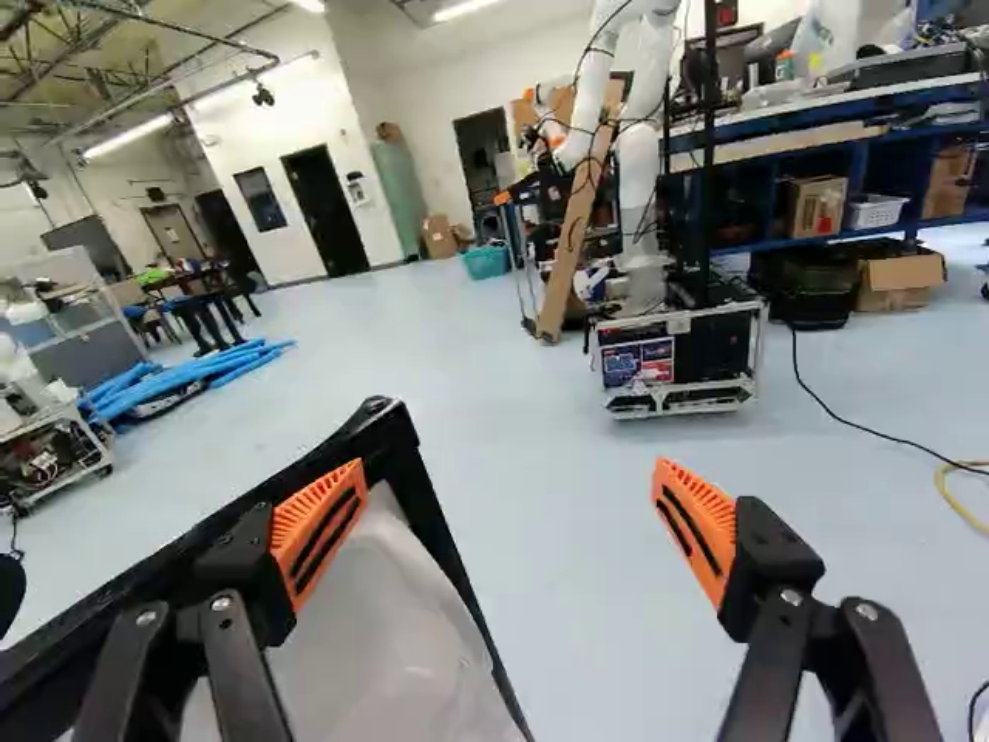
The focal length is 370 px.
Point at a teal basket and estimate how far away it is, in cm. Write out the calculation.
Position in the image: (486, 262)
Edge pixels: (466, 264), (507, 260)
Size in pixels = sqrt((507 - 466)^2 + (264 - 260)^2) = 41 px
Actual size: about 48.2 cm
Distance = focal length * actual size / size in pixels = 370 * 48.2 / 41 = 435.0 cm
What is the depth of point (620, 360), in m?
1.338
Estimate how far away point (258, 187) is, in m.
6.137
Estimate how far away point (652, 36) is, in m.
1.082
